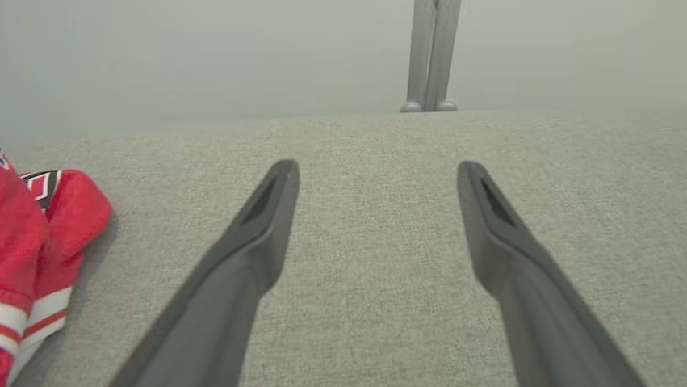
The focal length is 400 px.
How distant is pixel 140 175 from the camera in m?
0.313

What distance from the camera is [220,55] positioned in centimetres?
62.9

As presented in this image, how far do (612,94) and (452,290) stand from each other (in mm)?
715

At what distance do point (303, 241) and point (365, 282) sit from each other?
1.90 inches

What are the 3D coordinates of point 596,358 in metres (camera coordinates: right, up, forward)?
(0.037, -0.024, 0.058)

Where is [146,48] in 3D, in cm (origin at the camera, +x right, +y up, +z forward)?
(-31.0, 22.8, 61.5)

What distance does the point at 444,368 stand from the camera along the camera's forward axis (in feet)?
0.621

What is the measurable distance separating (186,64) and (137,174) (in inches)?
15.19

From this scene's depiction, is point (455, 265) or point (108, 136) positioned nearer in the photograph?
point (455, 265)

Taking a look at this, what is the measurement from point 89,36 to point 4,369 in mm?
589

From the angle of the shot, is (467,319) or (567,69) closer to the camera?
(467,319)

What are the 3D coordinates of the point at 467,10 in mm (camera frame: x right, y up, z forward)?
(202, 297, 606)

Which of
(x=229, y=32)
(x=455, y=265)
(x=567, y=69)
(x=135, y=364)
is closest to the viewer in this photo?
(x=135, y=364)

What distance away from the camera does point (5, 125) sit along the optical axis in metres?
0.681

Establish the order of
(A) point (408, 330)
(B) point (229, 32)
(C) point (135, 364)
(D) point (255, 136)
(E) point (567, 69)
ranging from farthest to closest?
1. (E) point (567, 69)
2. (B) point (229, 32)
3. (D) point (255, 136)
4. (A) point (408, 330)
5. (C) point (135, 364)

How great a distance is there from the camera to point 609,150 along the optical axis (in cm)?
33.0

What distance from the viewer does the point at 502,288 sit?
79mm

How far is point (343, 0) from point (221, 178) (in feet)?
1.347

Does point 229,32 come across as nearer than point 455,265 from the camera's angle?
No

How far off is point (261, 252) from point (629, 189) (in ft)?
1.013

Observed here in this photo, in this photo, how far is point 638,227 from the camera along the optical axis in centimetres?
25.3

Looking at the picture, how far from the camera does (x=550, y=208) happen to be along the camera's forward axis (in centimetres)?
26.9

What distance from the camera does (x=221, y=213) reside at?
0.273m
